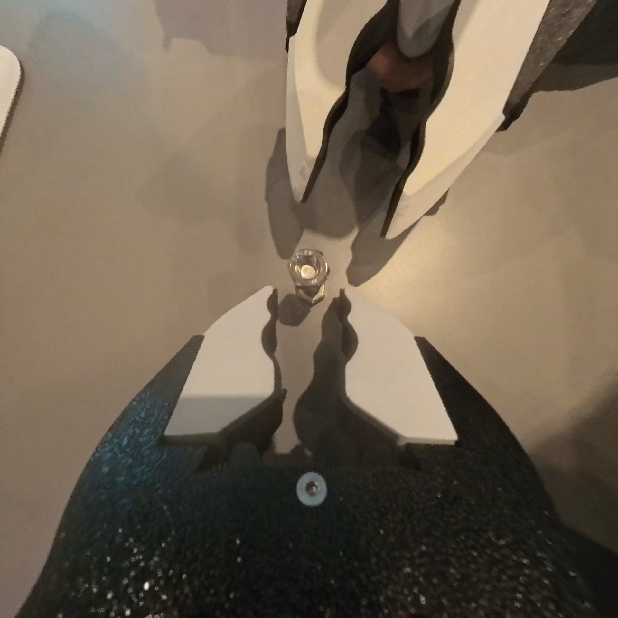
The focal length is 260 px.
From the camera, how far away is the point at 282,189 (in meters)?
0.17

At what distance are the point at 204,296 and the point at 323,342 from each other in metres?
0.08

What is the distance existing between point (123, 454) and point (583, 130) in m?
0.28

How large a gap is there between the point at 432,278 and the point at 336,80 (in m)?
0.11

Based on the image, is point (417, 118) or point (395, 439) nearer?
point (395, 439)

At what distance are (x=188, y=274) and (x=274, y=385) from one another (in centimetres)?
11.5

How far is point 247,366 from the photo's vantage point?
0.265 ft

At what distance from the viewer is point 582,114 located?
0.17 metres

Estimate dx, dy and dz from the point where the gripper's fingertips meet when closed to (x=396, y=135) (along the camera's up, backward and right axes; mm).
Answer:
(105, -26, 57)

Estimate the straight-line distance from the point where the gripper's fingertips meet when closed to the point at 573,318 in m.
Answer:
0.15

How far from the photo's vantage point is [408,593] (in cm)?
3.8

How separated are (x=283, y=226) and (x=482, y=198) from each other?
12.5 cm

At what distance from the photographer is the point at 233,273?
0.16m

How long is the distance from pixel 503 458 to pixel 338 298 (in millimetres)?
107

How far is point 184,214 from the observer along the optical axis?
0.17 meters

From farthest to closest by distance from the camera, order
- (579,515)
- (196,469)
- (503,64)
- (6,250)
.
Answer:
(6,250) → (579,515) → (503,64) → (196,469)

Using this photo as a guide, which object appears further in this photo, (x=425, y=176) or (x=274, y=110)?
(x=274, y=110)

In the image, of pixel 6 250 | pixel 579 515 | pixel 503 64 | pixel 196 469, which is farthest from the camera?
pixel 6 250

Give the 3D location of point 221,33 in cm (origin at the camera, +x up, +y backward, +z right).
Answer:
(20.1, -18.9, -6.4)

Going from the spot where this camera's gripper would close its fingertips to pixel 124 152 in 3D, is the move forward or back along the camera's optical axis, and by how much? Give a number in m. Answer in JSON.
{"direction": "forward", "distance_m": 0.031}

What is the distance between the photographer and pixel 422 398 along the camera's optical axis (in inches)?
2.83

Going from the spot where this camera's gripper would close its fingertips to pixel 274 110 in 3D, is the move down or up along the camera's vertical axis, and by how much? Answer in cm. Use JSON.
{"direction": "up", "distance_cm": 12.6}

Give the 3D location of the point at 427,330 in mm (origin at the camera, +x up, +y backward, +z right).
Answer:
(-12, -149, 68)

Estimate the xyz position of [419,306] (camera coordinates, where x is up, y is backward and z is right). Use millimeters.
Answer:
(1, -151, 65)

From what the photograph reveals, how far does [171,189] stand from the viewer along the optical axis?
0.556 ft

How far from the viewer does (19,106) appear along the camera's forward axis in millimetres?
184

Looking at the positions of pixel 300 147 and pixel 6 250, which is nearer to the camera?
pixel 300 147
